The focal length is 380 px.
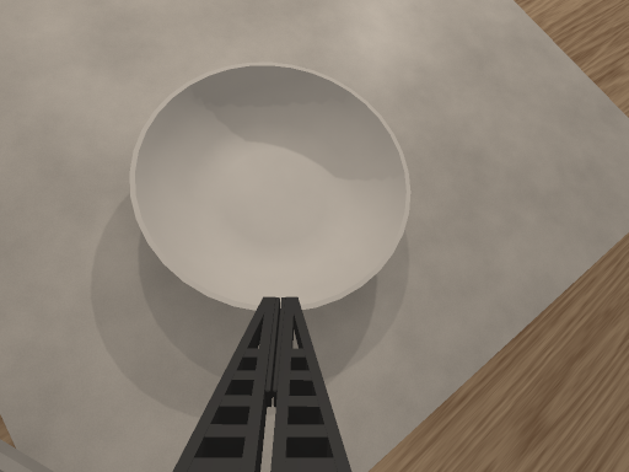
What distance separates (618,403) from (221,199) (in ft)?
1.016

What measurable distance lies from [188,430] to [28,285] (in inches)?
5.06

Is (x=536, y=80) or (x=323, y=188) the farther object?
(x=536, y=80)

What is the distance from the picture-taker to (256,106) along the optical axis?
276mm

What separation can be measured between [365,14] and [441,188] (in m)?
0.184

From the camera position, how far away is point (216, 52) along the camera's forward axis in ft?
1.004

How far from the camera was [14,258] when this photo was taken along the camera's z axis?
22.9 cm

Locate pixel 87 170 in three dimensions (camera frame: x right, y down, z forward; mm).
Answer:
(-153, -45, 255)

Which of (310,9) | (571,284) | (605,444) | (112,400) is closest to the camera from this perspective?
(112,400)

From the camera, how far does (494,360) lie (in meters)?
0.257

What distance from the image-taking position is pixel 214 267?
23.0 centimetres

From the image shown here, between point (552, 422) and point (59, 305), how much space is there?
0.321 metres

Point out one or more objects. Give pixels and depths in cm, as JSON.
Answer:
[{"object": "bowl", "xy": [269, 186], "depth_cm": 26.9}]

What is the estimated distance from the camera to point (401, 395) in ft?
0.785

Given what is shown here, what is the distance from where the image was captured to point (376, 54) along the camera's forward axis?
334 millimetres

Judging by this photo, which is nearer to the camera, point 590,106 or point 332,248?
point 332,248

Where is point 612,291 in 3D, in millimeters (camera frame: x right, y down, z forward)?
(231, 43, 292)

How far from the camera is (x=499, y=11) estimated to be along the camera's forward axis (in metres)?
0.382
